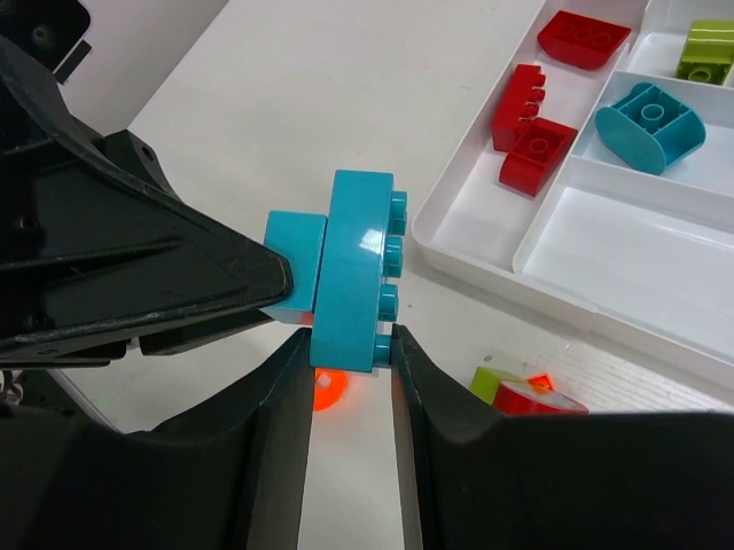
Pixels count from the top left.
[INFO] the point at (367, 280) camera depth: 14 cm
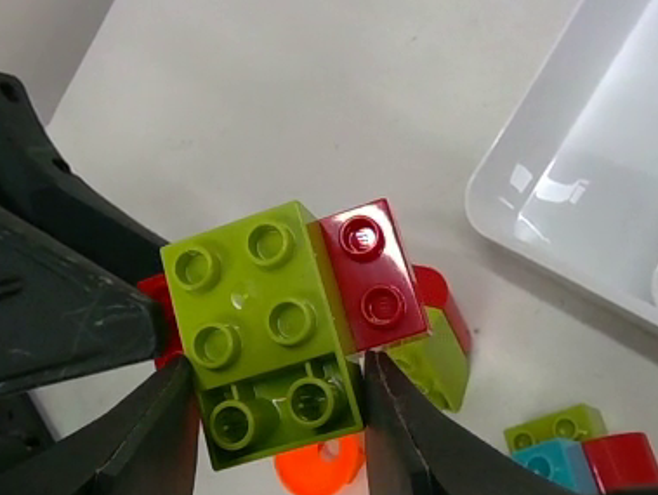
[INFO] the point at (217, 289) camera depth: 14 cm
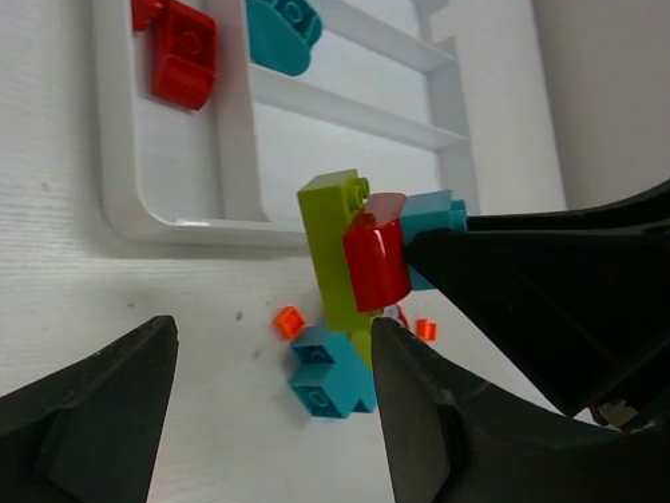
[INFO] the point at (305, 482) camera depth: 33 cm
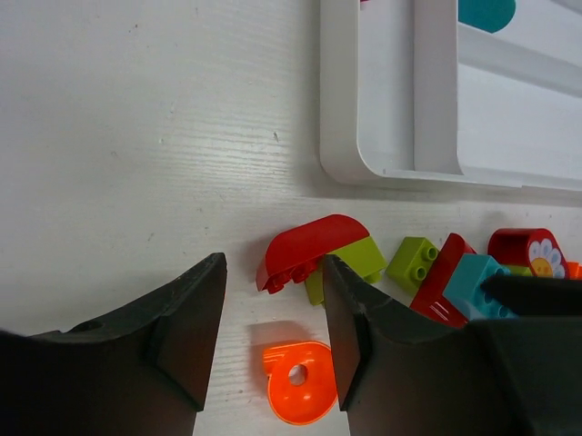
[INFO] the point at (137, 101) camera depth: 18 cm
